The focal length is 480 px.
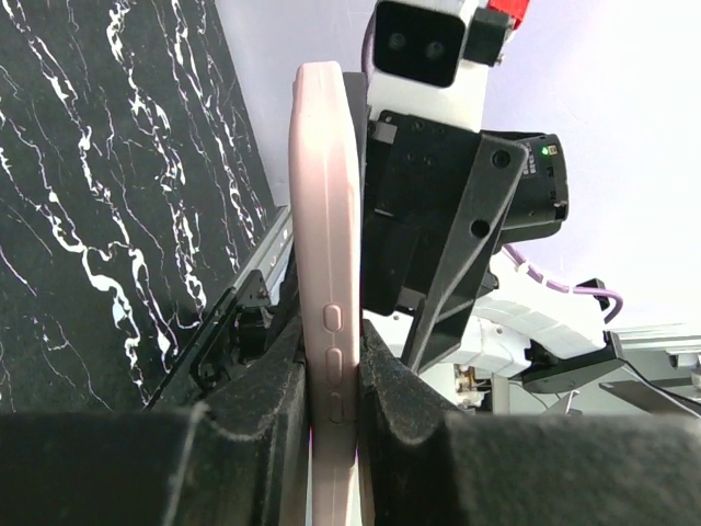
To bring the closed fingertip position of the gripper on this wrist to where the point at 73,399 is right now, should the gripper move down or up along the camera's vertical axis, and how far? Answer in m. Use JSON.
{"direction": "down", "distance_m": 0.071}

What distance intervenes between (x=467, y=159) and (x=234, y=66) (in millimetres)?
515

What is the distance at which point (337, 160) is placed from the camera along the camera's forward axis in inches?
3.17

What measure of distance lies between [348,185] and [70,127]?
33.1 cm

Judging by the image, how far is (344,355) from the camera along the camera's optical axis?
0.324 ft

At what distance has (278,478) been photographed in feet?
0.199

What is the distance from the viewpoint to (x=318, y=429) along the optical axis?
107 mm

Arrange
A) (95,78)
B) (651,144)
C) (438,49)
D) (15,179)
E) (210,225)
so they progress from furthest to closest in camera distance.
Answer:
(651,144), (210,225), (95,78), (15,179), (438,49)

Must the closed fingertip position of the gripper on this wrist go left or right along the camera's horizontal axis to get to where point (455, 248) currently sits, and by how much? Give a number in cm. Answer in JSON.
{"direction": "right", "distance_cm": 4.9}

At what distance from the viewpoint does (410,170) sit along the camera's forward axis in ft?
0.750

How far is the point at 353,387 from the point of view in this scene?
4.05 inches

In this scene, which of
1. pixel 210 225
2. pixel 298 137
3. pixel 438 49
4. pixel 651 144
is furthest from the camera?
pixel 651 144

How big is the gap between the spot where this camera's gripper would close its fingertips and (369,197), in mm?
102

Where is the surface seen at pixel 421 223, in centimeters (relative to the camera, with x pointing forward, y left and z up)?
(23.2, -3.4, 1.9)

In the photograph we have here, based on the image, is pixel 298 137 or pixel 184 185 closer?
pixel 298 137

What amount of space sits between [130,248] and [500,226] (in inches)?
11.71

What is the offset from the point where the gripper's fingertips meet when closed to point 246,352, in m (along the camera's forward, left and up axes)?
(0.375, 0.110, -0.080)

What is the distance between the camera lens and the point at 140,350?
0.379 m

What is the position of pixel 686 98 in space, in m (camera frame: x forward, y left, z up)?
(0.611, -0.430, 0.211)

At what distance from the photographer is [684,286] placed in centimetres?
74.1

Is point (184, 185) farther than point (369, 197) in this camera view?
Yes

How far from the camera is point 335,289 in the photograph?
90 mm

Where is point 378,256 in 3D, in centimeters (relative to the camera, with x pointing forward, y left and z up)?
(23.9, -1.4, 0.3)

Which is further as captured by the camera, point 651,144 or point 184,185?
point 651,144

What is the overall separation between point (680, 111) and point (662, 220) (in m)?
0.157

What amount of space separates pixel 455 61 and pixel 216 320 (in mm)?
377

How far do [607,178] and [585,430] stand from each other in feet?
2.430
